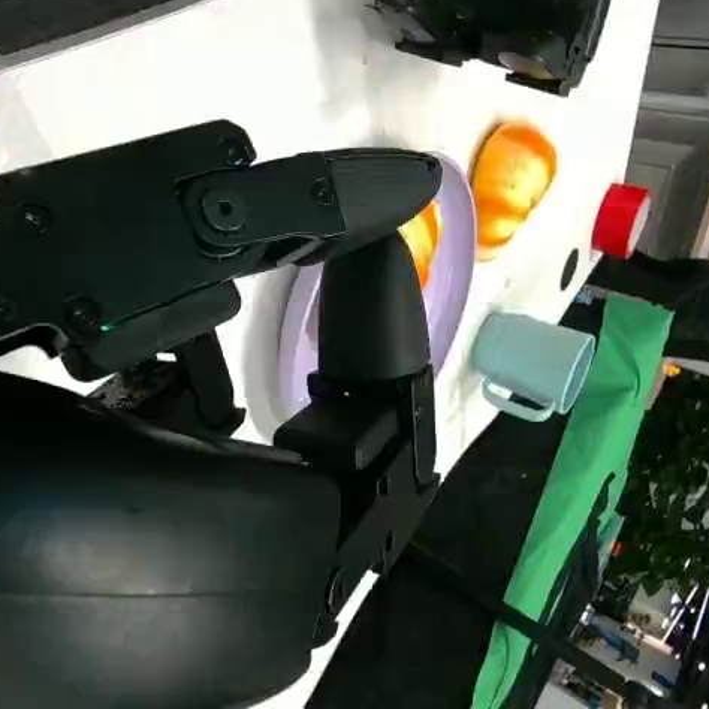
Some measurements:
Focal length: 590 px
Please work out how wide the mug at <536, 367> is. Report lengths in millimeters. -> 113 millimeters
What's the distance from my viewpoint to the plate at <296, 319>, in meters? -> 0.285 meters
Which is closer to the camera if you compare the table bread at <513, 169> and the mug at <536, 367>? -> the table bread
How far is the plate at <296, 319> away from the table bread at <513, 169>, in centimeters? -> 22.4 centimeters
